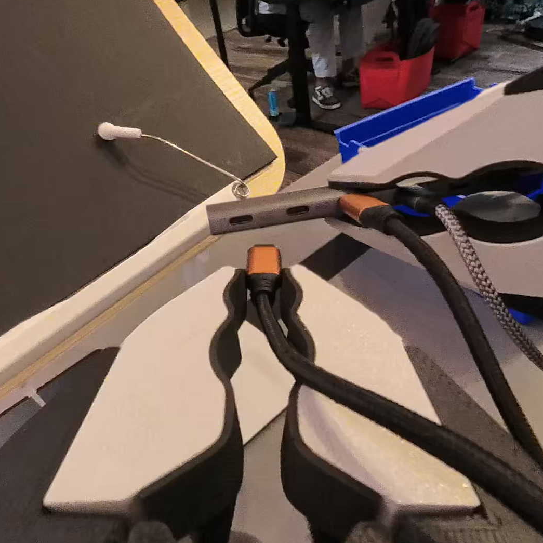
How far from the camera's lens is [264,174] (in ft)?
1.042

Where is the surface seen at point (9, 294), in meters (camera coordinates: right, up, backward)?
(-0.136, -0.014, -0.213)

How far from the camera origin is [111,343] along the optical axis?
44.0 centimetres

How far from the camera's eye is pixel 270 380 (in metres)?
0.367

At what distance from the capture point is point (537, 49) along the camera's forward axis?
3073 millimetres

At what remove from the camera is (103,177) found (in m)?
0.258

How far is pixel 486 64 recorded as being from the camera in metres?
2.988

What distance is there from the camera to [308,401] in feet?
0.257

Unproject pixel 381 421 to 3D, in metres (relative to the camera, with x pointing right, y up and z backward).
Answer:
(0.020, -0.028, -0.073)

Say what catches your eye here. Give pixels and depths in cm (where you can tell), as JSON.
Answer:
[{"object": "blue bin", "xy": [402, 126]}, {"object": "grey metal hub", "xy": [267, 213], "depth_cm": 15.9}]

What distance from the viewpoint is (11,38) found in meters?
0.266
